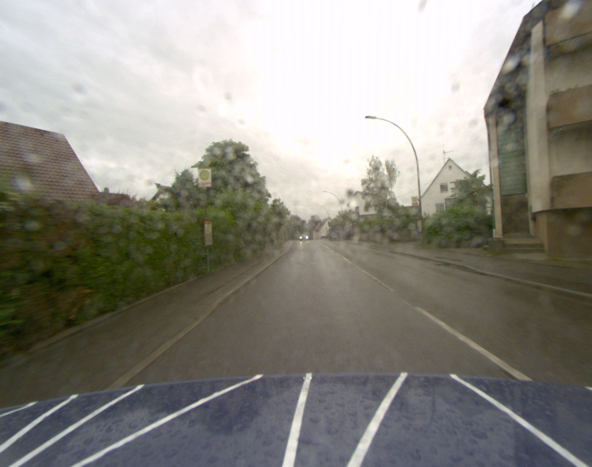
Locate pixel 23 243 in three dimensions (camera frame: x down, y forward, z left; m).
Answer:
(0.12, 3.70, 3.39)

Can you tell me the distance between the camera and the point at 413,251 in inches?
707

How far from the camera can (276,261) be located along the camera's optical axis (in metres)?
15.6

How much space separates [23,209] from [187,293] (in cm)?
436

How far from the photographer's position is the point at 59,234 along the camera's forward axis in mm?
4182

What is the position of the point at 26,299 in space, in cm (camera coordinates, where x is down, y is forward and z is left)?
(90, 408, 370)

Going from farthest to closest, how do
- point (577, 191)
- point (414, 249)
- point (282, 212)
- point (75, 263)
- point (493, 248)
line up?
1. point (282, 212)
2. point (414, 249)
3. point (493, 248)
4. point (577, 191)
5. point (75, 263)

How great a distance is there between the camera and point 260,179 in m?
28.7

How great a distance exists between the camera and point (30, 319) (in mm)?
3772

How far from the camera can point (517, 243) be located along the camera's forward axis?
40.5ft

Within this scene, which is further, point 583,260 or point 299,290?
point 583,260

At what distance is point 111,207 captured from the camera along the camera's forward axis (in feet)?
26.2

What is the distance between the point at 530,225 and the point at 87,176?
83.8 feet

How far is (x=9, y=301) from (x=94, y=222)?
168 cm

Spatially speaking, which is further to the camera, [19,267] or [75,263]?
[75,263]

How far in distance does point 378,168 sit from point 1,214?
160 feet

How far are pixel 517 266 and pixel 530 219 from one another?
24.1ft

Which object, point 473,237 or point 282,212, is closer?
point 473,237

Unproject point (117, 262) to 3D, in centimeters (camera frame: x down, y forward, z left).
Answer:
(53, 536, 325)

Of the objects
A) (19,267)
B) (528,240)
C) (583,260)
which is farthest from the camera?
(528,240)

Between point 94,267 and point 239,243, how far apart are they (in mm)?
9336

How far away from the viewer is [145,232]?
20.5 feet

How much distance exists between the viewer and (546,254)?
10.4 metres
